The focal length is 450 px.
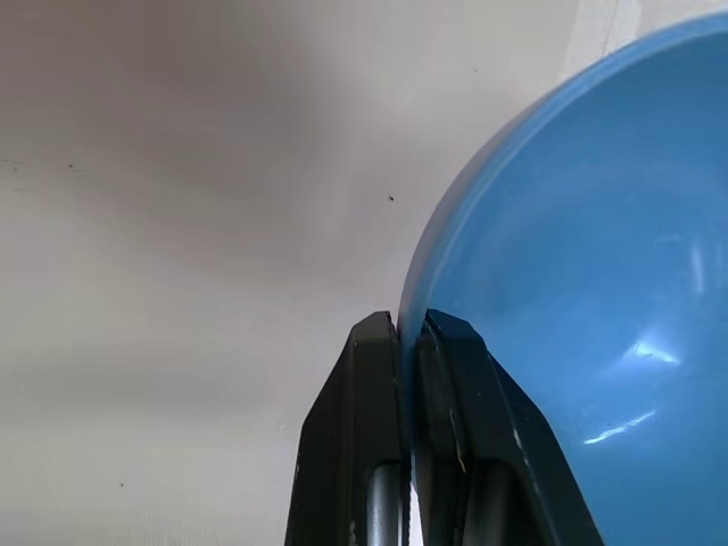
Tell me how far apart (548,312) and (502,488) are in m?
0.073

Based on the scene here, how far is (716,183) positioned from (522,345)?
6.3 cm

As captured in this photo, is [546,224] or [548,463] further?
[546,224]

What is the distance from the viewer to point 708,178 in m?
0.111

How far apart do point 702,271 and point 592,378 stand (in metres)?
0.042

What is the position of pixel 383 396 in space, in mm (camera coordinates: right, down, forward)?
(4, 18, 66)

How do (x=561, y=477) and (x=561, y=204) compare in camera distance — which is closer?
(x=561, y=477)

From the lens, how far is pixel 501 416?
2.50 inches

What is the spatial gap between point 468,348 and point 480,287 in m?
0.041

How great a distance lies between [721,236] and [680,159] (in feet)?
0.088

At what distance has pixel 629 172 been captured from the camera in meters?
0.110

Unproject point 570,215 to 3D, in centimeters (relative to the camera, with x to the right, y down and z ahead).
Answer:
(5.4, -1.5, 11.2)

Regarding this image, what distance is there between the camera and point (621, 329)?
0.416 feet

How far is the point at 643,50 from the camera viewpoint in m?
0.072

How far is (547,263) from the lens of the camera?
4.57 inches

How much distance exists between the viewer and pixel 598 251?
11.9 centimetres

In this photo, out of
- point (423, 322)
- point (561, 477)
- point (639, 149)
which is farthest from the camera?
point (639, 149)

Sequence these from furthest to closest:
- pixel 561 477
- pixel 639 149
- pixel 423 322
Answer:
pixel 639 149, pixel 423 322, pixel 561 477

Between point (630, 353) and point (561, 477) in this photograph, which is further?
point (630, 353)

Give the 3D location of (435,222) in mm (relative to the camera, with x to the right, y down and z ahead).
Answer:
(16, -10, 91)

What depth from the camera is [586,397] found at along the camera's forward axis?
0.428 feet

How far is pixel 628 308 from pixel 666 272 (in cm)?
1.4

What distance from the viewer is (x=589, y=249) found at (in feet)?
0.387
